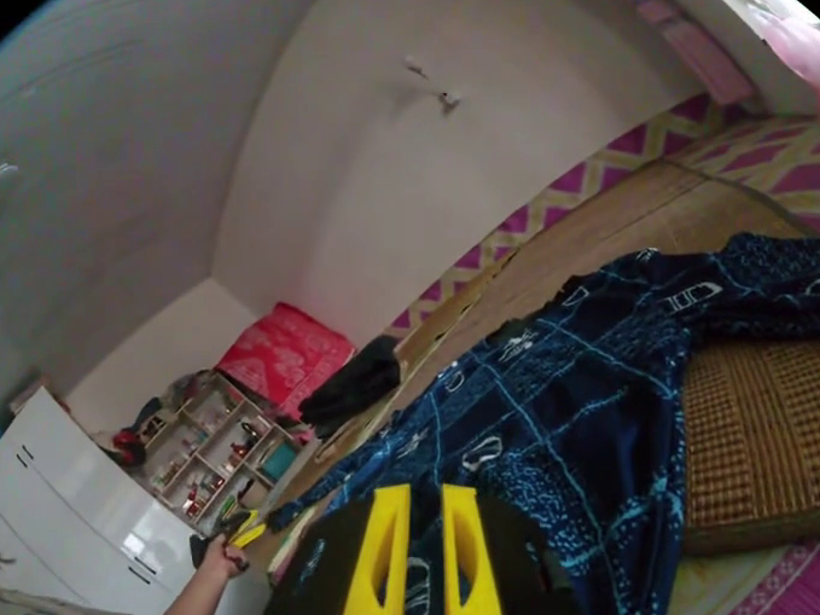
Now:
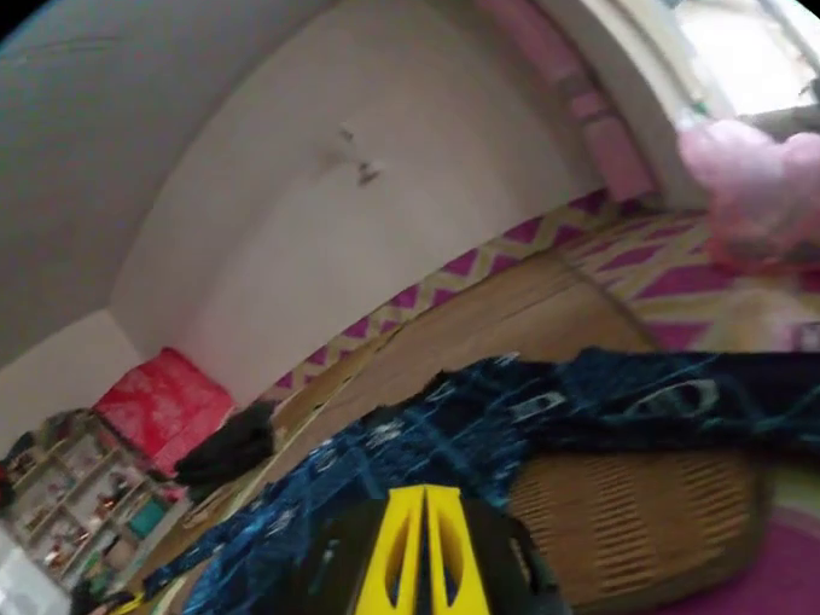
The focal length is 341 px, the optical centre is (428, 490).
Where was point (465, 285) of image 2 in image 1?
[578, 202]
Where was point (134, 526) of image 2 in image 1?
[266, 469]
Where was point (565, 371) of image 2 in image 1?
[718, 260]
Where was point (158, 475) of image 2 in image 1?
[287, 421]
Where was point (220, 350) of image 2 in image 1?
[332, 300]
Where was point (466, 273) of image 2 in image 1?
[577, 190]
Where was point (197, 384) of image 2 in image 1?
[315, 334]
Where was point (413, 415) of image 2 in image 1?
[547, 323]
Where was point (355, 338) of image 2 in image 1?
[469, 269]
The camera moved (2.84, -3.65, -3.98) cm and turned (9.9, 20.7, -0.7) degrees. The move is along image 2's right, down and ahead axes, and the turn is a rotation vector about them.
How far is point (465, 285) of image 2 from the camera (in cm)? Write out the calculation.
Match in image 1: (578, 202)
Lens distortion: too large to triangulate
Depth ≈ 172.3 cm
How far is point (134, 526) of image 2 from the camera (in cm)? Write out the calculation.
Match in image 1: (266, 469)
Lens distortion: too large to triangulate
Depth ≈ 223.1 cm
